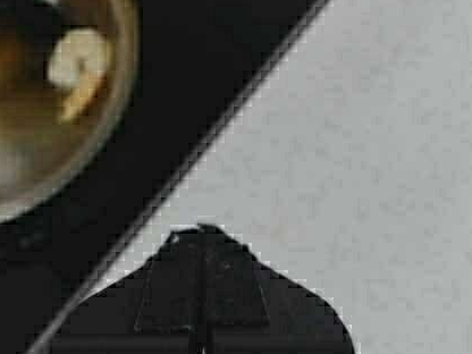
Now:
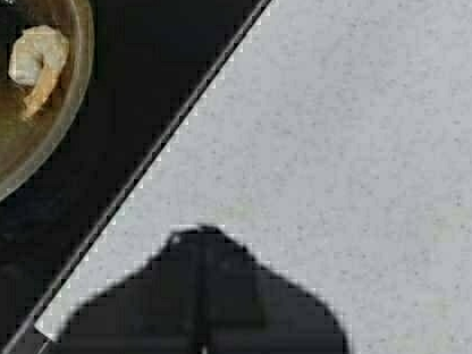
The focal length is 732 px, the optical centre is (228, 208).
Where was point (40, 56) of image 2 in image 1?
[81, 60]
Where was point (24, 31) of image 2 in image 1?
[68, 31]
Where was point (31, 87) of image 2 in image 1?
[70, 91]
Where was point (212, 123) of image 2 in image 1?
[249, 138]
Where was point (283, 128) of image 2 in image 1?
[318, 148]
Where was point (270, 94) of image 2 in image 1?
[308, 113]
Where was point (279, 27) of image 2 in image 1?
[320, 46]
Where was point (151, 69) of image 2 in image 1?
[190, 80]
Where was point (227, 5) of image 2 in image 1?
[269, 20]
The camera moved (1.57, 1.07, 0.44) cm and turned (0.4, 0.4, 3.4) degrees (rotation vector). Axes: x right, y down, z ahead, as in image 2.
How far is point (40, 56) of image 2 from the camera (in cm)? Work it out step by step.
Same point in image 1: (81, 60)
Lens distortion: small
Without the rotation = (81, 60) rotated by (-0.4, -0.4, -3.4) degrees = (68, 74)
Parallax in x = 68 − 40 = 28 px
Pixels from centre = 68 − 228 = -160 px
Depth = (focal length × move right − pixels from centre × move ahead) ÷ parallax = (732 × 1.57 − (-160) × 0.44) ÷ 28 = (1149.24 − (-70.4)) ÷ 28 = 1219.64 ÷ 28 = 43.6 cm
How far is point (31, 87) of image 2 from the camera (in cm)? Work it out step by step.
Same point in image 1: (70, 91)
Lens distortion: small
Without the rotation = (70, 91) rotated by (-0.4, -0.4, -3.4) degrees = (58, 106)
Parallax in x = 58 − 31 = 27 px
Pixels from centre = 58 − 228 = -170 px
Depth = (focal length × move right − pixels from centre × move ahead) ÷ parallax = (732 × 1.57 − (-170) × 0.44) ÷ 27 = (1149.24 − (-74.8)) ÷ 27 = 1224.04 ÷ 27 = 45.3 cm
